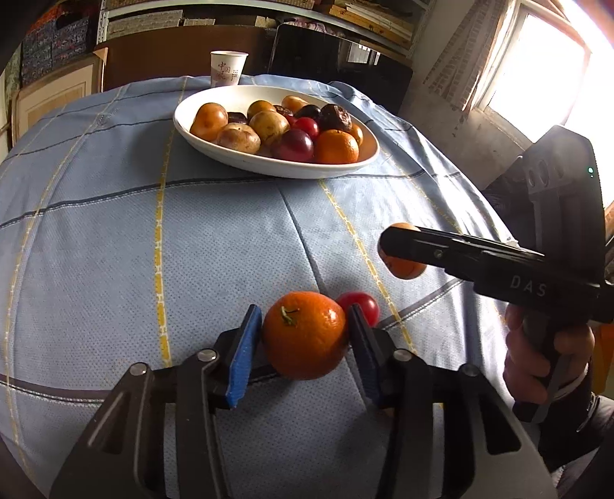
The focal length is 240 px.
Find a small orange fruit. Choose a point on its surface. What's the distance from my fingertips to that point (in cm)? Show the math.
Where the fingertips would meet: pixel (303, 315), depth ≈ 13.1 cm
Small orange fruit: pixel (303, 328), depth ≈ 9.9 cm
Ahead = object depth - fingertip depth = 9.9 - 13.1 = -3.2 cm
Right of the fingertips ≈ 0.0 cm
Down from the fingertips ≈ -0.2 cm
Total distance = √(ahead² + right² + down²) = √((-3.2)² + 0.0² + (-0.2)²) = 3.2 cm
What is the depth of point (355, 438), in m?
0.103
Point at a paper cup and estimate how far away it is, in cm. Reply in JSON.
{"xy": [226, 63], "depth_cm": 30.7}
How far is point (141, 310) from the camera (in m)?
0.116
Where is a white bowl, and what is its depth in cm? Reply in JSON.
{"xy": [235, 99], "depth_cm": 29.4}
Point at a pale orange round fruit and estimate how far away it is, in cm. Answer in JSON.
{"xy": [403, 269], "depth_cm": 14.4}
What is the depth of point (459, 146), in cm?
115.8
